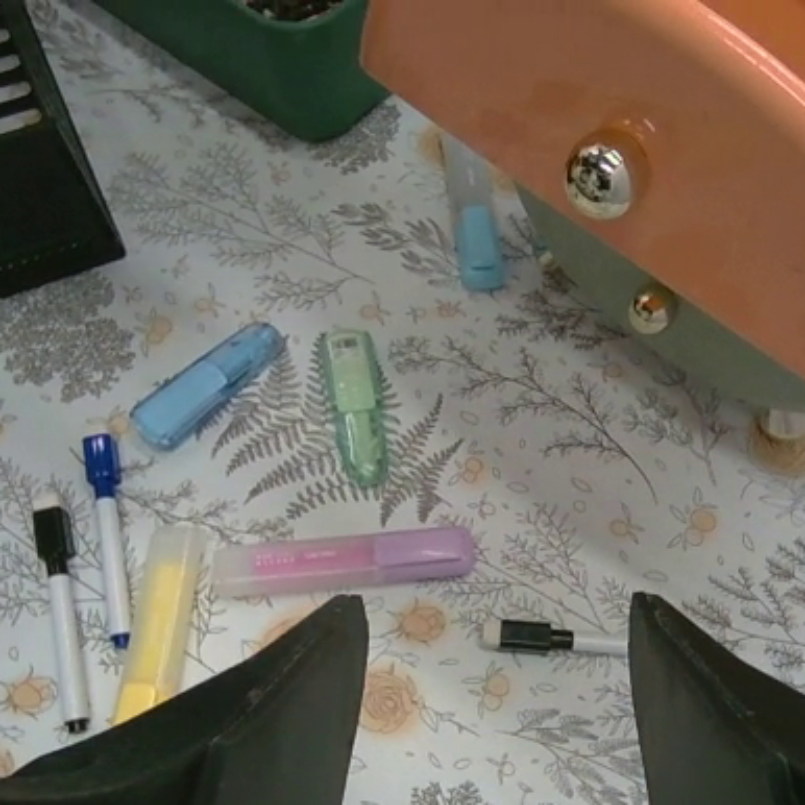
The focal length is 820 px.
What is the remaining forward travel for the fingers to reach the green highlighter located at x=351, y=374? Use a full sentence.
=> The along-axis distance from the fingertips to the green highlighter located at x=351, y=374 works out to 234 mm.
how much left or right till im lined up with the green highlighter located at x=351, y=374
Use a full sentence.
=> Compared with the fingertips, the green highlighter located at x=351, y=374 sits off to the side by 76 mm left.
